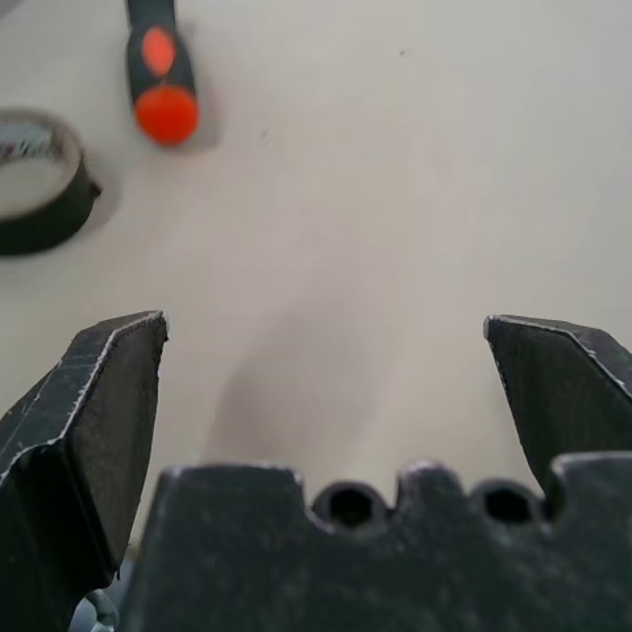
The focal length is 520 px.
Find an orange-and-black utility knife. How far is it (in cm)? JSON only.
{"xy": [159, 71], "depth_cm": 19.1}
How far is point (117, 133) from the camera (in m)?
0.198
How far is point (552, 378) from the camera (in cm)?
8.1
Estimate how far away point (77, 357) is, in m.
0.072
